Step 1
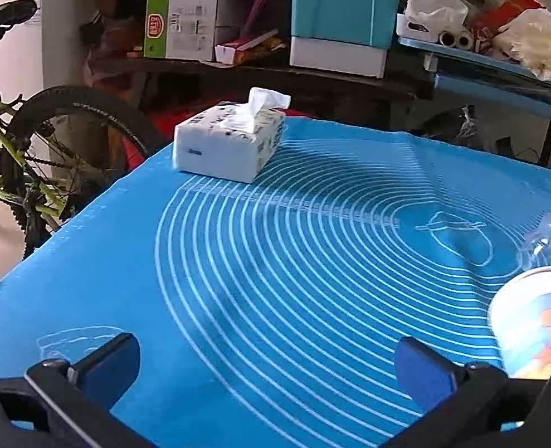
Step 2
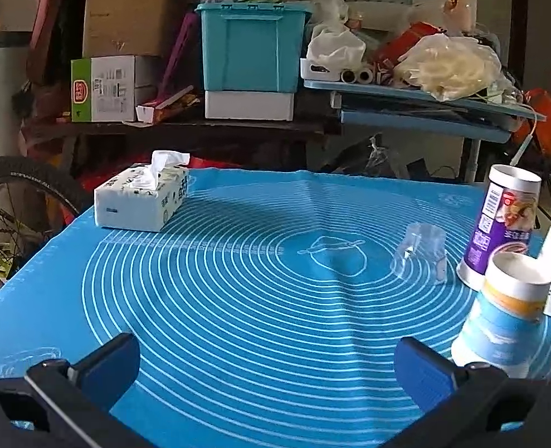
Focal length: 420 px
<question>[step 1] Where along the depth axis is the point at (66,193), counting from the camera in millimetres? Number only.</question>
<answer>802</answer>
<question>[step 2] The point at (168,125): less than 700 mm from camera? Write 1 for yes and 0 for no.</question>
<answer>0</answer>
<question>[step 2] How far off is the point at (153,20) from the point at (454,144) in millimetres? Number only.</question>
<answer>1227</answer>
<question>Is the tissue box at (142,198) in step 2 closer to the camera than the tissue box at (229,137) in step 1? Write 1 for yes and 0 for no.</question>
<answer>0</answer>
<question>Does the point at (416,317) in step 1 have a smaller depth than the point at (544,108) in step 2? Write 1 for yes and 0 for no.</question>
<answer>1</answer>
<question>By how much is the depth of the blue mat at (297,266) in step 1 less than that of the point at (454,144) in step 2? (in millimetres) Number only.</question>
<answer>1292</answer>
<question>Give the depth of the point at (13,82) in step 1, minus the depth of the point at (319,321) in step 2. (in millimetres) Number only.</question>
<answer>800</answer>
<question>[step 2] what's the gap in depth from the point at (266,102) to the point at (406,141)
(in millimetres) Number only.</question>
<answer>289</answer>
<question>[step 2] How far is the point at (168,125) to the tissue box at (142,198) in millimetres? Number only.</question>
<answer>767</answer>
